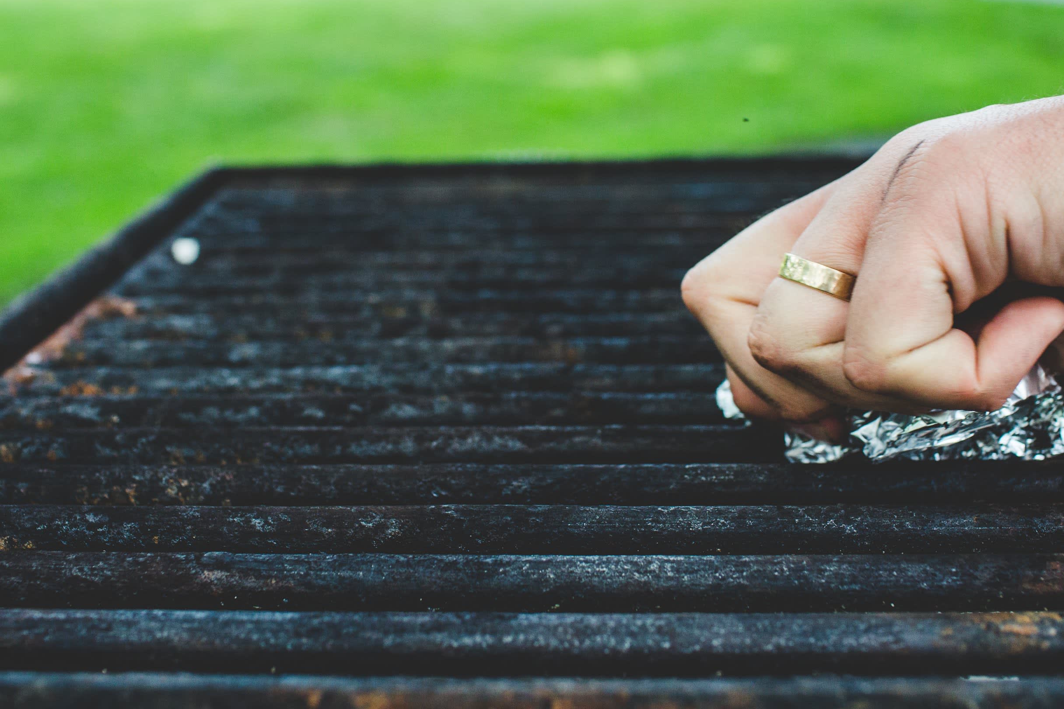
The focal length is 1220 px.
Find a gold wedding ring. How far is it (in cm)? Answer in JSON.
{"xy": [817, 276], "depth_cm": 30.5}
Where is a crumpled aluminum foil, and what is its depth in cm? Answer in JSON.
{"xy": [949, 428], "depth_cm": 33.4}
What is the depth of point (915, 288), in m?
0.28
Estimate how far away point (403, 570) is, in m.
0.30
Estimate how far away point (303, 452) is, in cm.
36.1
